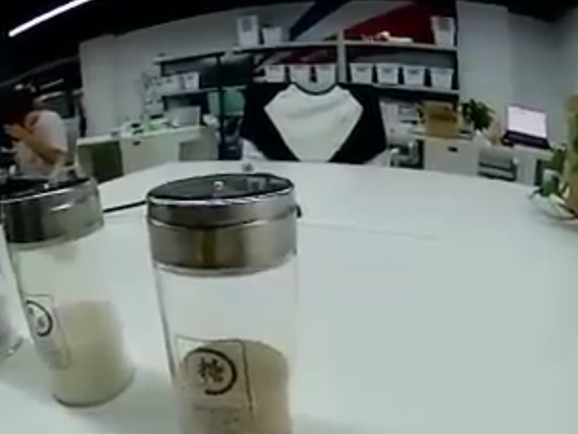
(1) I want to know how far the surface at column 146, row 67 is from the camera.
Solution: 5.404 m
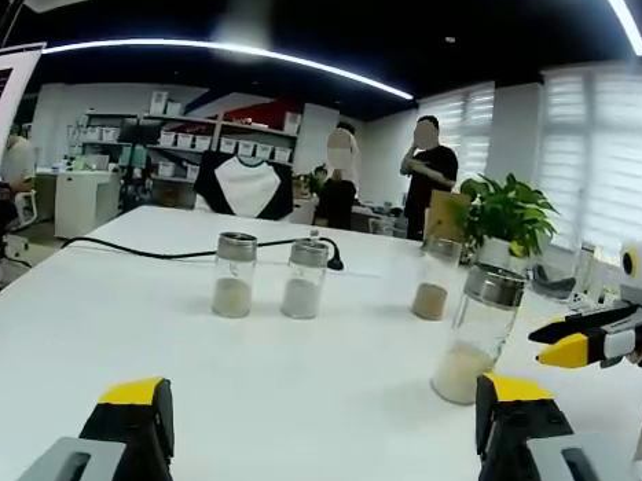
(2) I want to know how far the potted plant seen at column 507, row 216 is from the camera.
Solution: 0.797 m
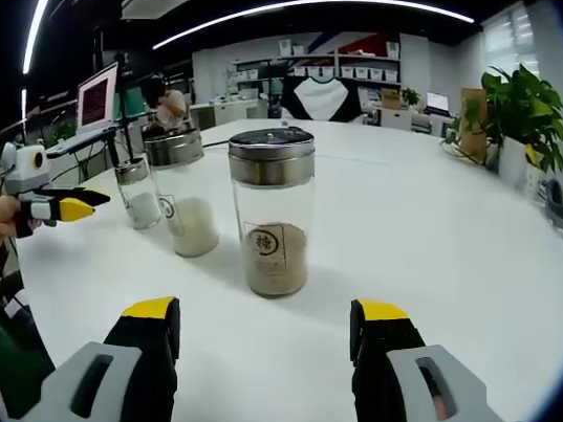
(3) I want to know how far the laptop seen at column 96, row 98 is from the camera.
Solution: 0.537 m
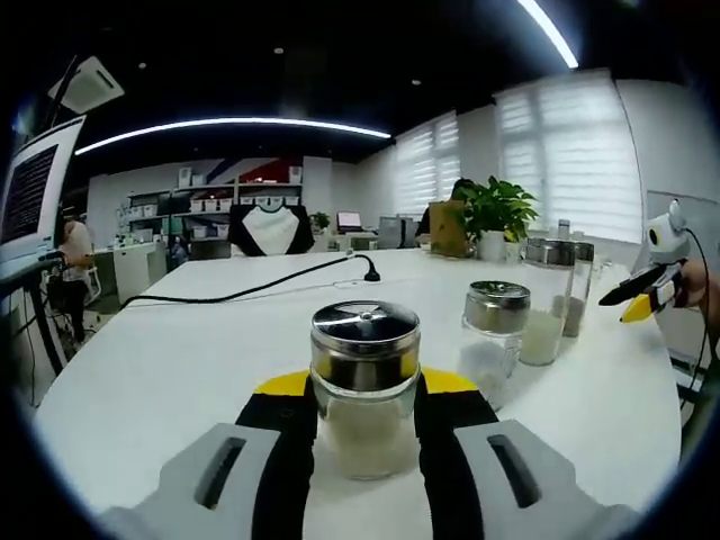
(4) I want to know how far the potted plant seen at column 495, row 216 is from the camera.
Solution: 0.840 m
